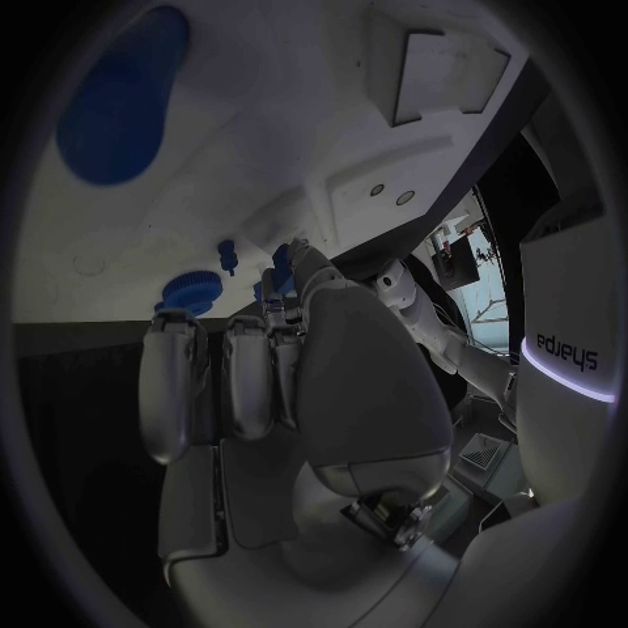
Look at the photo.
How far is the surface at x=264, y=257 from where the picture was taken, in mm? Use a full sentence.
Along the camera's viewing axis, the surface at x=264, y=257 is 176 millimetres out.
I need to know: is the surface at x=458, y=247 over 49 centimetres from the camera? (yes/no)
Yes
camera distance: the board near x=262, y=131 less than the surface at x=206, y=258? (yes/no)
Yes
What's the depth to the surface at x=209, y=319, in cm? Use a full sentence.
Measured from the camera, the surface at x=209, y=319 is 31.7 centimetres away.
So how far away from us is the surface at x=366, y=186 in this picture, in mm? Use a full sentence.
The z-distance from the camera to the surface at x=366, y=186 is 119 millimetres.
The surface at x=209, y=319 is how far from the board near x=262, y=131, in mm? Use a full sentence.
The vector from the board near x=262, y=131 to the surface at x=209, y=319 has a length of 320 millimetres.
